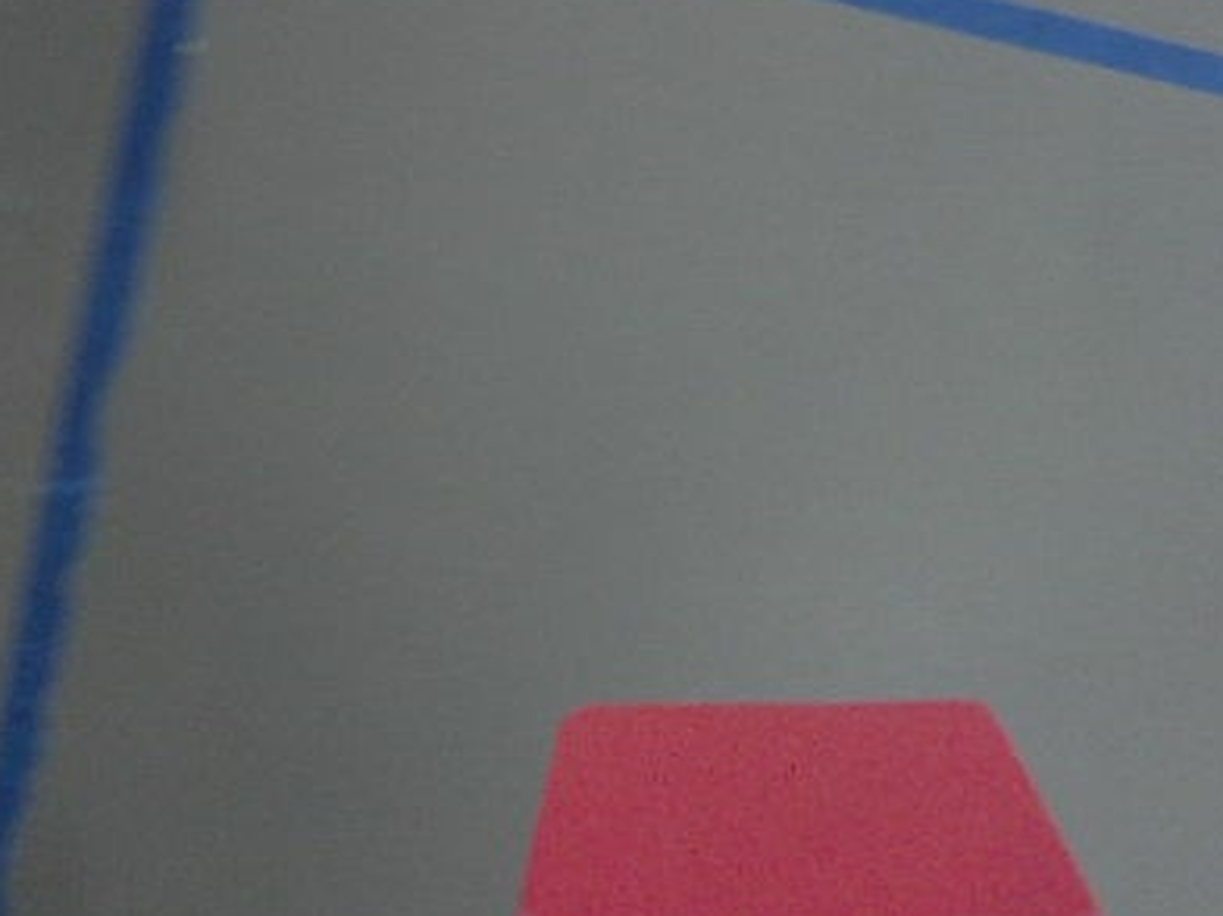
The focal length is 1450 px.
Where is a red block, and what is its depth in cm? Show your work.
Position in the image: (761, 876)
Endpoints: (527, 880), (1080, 880)
Apparent size = 1080 - 527 = 553 px
Physical size ~ 4.9 cm
Depth = focal length * physical size / apparent size = 1450 * 4.9 / 553 = 12.8 cm
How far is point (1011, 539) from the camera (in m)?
0.36
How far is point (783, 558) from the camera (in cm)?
34.8
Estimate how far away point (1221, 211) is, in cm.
37.4
